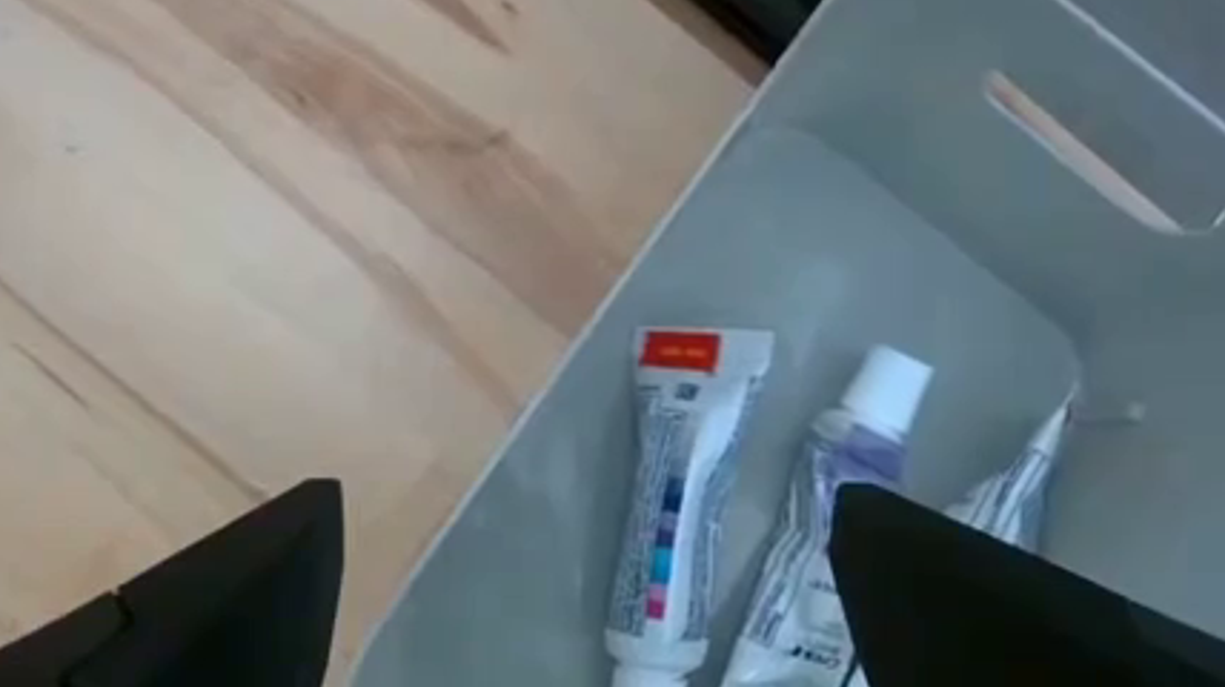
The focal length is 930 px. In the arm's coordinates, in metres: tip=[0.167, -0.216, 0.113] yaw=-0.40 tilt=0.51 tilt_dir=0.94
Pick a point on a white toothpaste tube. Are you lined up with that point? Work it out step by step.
White toothpaste tube: pixel (702, 367)
Where the gripper would land: (479, 503)
Gap right in the picture ≈ 0.051 m
Gap up in the picture ≈ 0.033 m
Picture right, in the arm's axes = (cos(yaw), sin(yaw)) = (cos(-0.40), sin(-0.40)) = (0.921, -0.389)
Picture up, in the arm's axes = (-sin(yaw), cos(yaw)) = (0.389, 0.921)
Move = gap right × picture right + gap up × picture up = 0.051 × (0.921, -0.389) + 0.033 × (0.389, 0.921) = (0.060, 0.011) m
Target = tip + move = (0.167, -0.216) + (0.060, 0.011) = (0.227, -0.205) m
Length of the move = √(0.060² + 0.011²) = 0.061 m
Lined up (within 0.02 m)? 0.061 ≥ 0.02, so no
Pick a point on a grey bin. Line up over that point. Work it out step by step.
Grey bin: pixel (885, 221)
Where the gripper would land: (479, 503)
Gap right in the picture ≈ 0.110 m
Gap up in the picture ≈ 0.076 m
Picture right, in the arm's axes = (cos(yaw), sin(yaw)) = (cos(-0.40), sin(-0.40)) = (0.921, -0.389)
Picture up, in the arm's axes = (-sin(yaw), cos(yaw)) = (0.389, 0.921)
Move = gap right × picture right + gap up × picture up = 0.110 × (0.921, -0.389) + 0.076 × (0.389, 0.921) = (0.131, 0.027) m
Target = tip + move = (0.167, -0.216) + (0.131, 0.027) = (0.298, -0.189) m
Length of the move = √(0.131² + 0.027²) = 0.134 m
Already lined up (within 0.02 m)? 0.134 ≥ 0.02, so no
